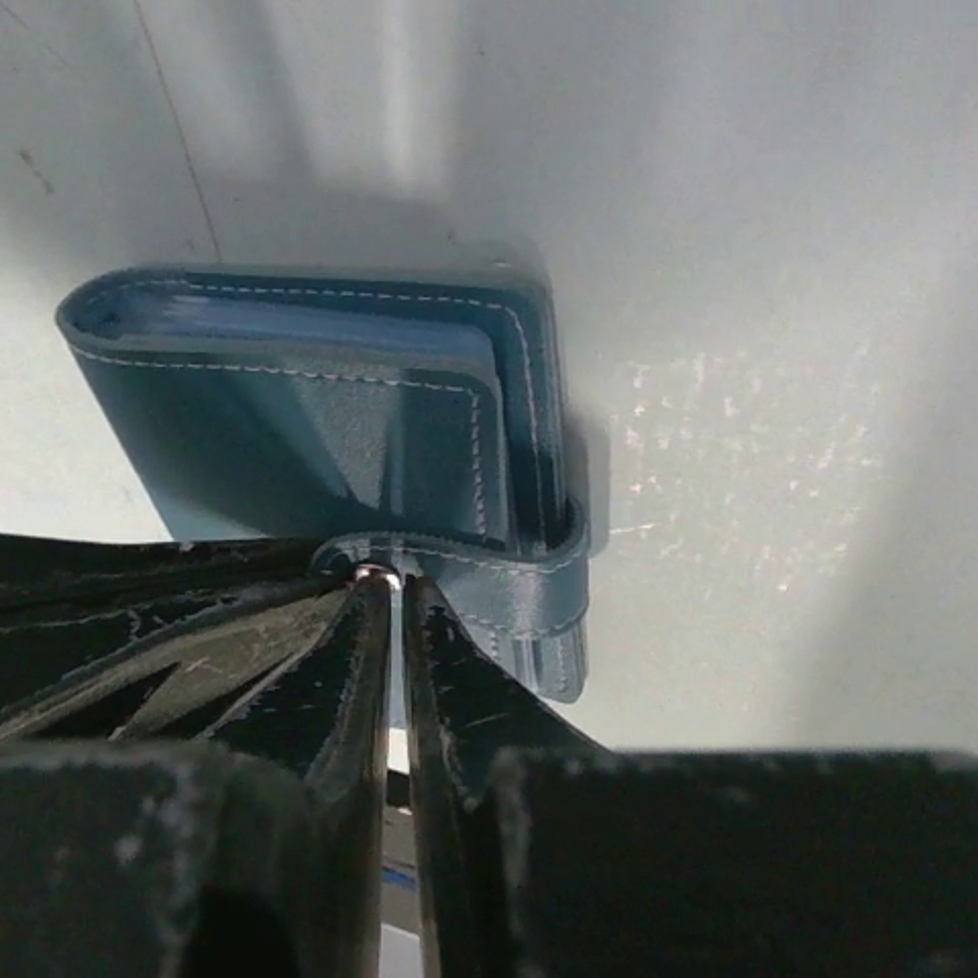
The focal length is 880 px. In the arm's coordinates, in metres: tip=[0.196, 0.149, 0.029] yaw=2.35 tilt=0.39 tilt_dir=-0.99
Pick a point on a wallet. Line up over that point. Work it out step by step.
Wallet: at (335, 406)
Spot straight below the gripper: (437, 510)
Error right in the picture ≈ -0.012 m
Error up in the picture ≈ 0.032 m
Picture right, in the arm's axes = (cos(yaw), sin(yaw)) = (cos(2.35), sin(2.35)) = (-0.703, 0.711)
Picture up, in the arm's axes = (-sin(yaw), cos(yaw)) = (-0.711, -0.703)
Move = error right × picture right + error up × picture up = -0.012 × (-0.703, 0.711) + 0.032 × (-0.711, -0.703) = (-0.014, -0.031) m
Goal = tip + move = (0.196, 0.149) + (-0.014, -0.031) = (0.182, 0.118) m
Length of the move = √((-0.014)² + (-0.031)²) = 0.034 m
Lined up before the move (within 0.02 m)? 0.034 ≥ 0.02, so no
